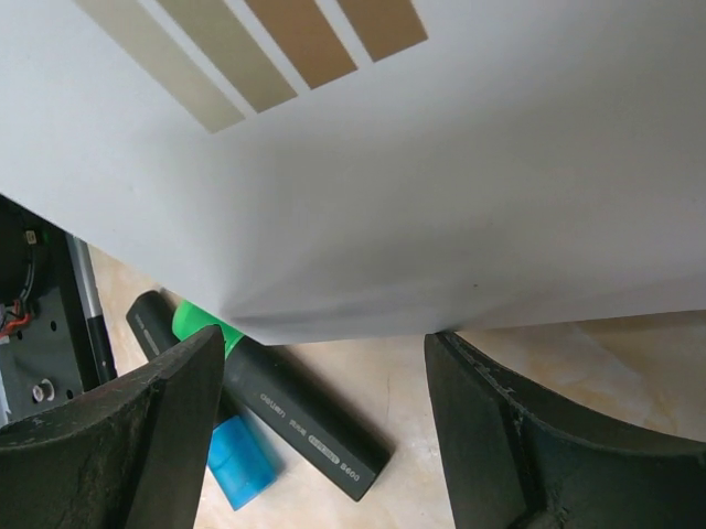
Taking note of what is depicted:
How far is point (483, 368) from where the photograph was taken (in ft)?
0.345

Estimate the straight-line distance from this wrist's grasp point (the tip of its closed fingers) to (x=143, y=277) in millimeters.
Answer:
130

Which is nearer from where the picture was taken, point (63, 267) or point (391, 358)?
point (391, 358)

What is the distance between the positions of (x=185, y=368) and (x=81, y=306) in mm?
194

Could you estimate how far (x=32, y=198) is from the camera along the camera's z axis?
10.0cm

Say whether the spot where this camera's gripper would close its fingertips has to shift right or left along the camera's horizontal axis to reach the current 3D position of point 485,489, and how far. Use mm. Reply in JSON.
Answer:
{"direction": "right", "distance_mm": 35}

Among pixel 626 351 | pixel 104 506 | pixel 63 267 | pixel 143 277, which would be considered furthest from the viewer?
pixel 63 267

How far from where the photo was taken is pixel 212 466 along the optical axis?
202 mm

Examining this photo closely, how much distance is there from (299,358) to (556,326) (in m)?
0.098

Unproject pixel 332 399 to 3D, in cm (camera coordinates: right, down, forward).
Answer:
(-0.8, 5.3, 18.6)

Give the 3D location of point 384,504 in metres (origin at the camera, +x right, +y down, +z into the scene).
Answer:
(0.012, 0.091, 0.181)

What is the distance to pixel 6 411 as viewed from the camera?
0.311 m

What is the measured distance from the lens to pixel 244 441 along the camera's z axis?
0.201m

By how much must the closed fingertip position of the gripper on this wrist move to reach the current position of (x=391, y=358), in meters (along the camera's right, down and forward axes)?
(0.023, 0.012, 0.023)

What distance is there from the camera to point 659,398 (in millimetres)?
132

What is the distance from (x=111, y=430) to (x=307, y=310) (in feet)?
0.240

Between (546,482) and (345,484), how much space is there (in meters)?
0.121

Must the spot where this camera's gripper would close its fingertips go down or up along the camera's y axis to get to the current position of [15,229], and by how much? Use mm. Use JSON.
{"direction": "up", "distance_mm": 40}

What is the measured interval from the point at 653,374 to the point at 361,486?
0.101m

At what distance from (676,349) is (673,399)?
0.046 ft

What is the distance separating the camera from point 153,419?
8.7cm

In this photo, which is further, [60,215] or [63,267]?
[63,267]

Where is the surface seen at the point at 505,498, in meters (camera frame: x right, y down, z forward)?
(0.026, 0.041, 0.082)

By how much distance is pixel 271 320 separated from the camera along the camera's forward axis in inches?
5.77

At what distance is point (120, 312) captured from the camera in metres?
0.248

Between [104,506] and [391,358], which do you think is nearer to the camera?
[104,506]

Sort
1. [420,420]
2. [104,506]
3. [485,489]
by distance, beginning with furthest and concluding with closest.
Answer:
1. [420,420]
2. [485,489]
3. [104,506]
